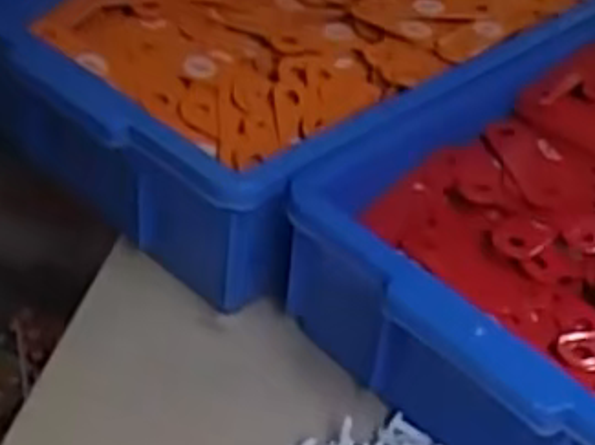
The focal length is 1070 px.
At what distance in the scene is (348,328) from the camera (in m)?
0.502

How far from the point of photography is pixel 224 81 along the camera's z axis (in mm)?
606

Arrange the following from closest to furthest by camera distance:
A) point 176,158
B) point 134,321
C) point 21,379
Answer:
1. point 176,158
2. point 134,321
3. point 21,379

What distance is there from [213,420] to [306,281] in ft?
0.264

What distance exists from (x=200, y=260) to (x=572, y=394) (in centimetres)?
20.5

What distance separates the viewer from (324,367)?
535 mm

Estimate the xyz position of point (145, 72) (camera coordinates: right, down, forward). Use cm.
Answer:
(-8.5, -8.4, 59.9)

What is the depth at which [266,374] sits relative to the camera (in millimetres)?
536

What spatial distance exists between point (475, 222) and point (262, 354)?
126 millimetres

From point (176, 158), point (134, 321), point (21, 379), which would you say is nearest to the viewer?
point (176, 158)

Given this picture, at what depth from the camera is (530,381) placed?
422mm

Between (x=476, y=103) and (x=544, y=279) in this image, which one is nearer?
(x=544, y=279)

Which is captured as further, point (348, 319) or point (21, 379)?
point (21, 379)

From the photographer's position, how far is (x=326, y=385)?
53.1 centimetres

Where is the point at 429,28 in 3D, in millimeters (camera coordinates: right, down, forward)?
(76, -112, 616)

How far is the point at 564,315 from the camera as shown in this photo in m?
0.497

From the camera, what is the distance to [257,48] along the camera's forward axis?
62.4cm

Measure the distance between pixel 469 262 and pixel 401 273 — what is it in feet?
0.231

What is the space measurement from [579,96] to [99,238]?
58.4cm

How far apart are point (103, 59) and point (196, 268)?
0.451ft

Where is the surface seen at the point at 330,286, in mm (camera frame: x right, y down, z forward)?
(15, 29, 491)

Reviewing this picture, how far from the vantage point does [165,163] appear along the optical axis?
499 millimetres
